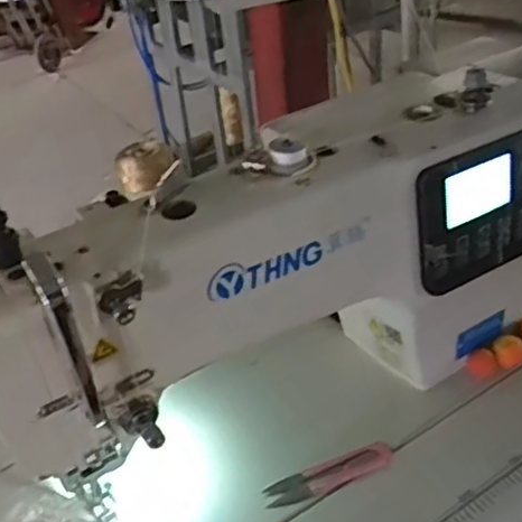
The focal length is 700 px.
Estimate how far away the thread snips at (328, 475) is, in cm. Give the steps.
Endpoints: (267, 503), (393, 452)
True size ≈ 10.3 cm
Size in pixels = √((393 - 267)² + (503 - 452)²) = 136 px
Depth = focal length × true size / size in pixels = 700 × 10.3 / 136 = 53.0 cm
